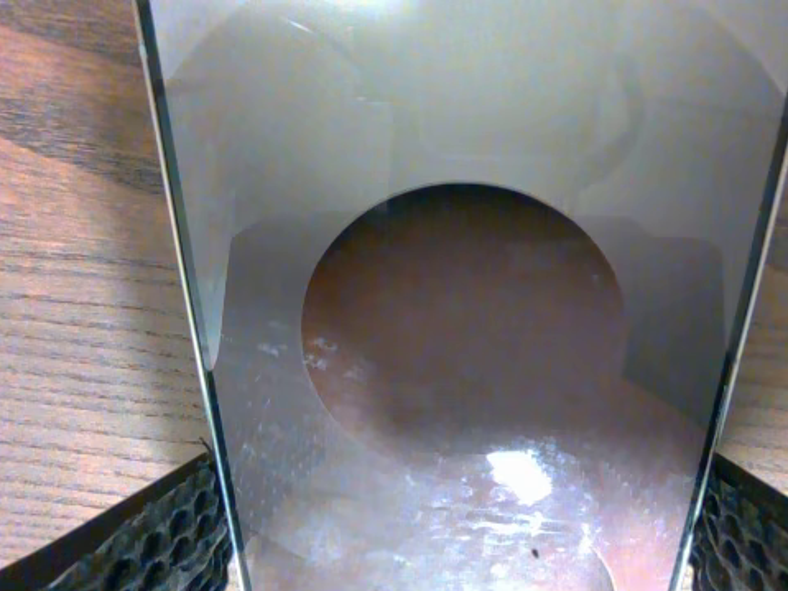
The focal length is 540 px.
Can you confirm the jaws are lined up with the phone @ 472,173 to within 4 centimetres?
no
